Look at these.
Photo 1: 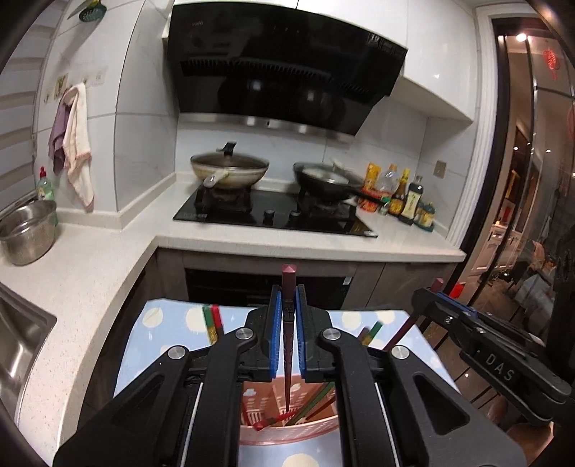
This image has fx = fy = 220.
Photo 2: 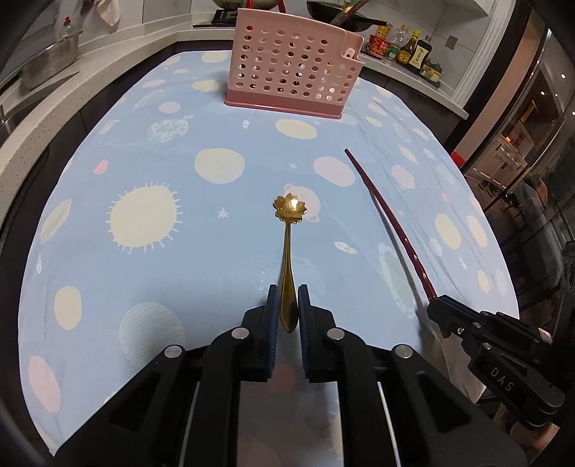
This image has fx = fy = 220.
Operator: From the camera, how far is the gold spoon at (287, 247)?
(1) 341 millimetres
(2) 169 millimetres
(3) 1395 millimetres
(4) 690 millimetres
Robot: (2)
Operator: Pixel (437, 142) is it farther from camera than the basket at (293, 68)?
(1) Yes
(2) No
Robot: (1)
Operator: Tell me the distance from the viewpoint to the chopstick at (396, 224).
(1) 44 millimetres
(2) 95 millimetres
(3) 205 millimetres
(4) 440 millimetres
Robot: (3)
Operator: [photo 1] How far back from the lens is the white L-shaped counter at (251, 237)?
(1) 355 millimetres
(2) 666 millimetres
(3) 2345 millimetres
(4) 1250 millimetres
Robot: (2)
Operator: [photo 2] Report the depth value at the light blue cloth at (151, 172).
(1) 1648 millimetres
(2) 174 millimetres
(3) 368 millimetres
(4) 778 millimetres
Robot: (2)
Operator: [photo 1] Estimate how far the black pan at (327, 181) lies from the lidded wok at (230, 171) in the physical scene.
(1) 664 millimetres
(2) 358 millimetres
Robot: (2)
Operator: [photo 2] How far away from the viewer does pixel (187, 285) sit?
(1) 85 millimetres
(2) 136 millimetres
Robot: (2)
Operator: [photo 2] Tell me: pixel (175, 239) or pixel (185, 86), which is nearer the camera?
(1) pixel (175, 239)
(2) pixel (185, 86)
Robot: (1)
